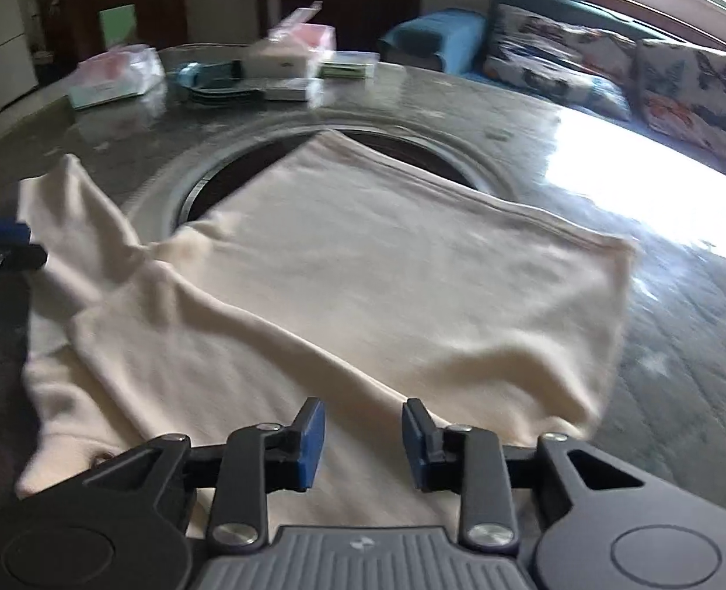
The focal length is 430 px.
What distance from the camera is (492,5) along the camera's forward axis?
155.8 cm

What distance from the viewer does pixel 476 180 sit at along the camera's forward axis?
0.346 m

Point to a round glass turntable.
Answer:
(225, 168)

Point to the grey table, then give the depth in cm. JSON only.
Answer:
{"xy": [712, 366], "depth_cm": 21.5}

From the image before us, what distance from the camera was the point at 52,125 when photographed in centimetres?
46.4

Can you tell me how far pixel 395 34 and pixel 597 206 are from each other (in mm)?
1182

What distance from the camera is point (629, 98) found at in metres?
1.409

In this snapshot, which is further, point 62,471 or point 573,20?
point 573,20

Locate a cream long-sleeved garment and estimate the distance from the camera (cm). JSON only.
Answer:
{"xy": [362, 279], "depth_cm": 26.0}

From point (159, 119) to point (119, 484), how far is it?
48.0cm

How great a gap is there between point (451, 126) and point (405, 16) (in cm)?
201.7

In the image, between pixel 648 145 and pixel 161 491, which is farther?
pixel 648 145

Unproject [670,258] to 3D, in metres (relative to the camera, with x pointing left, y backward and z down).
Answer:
(-0.251, -0.288, -0.032)

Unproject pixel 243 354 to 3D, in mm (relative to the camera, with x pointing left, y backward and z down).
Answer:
(62, -215, 30)

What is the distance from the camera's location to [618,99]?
1329 mm

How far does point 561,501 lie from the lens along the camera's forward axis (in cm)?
6.4

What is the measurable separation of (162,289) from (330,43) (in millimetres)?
451

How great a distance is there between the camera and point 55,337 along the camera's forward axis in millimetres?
215

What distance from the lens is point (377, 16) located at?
201.3cm

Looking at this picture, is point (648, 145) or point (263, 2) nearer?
point (648, 145)
